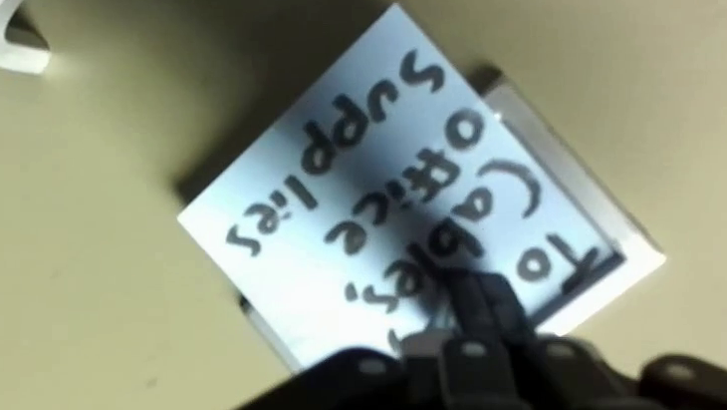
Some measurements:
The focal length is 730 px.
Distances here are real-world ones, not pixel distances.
Input: The spot at pixel (313, 320) is how far from the spot at pixel (479, 348)?
Output: That's roughly 0.064 meters.
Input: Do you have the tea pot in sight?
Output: no
Input: Guess how far the spot at pixel (359, 368) is from the lens.
Output: Somewhere near 0.116 meters.
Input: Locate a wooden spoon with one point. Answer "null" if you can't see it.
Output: null
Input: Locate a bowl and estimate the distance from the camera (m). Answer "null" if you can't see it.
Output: null
Input: Find a label. Give the pixel, then the depth in m. Answer "null" if you can't see it.
Output: (324, 202), 0.177 meters
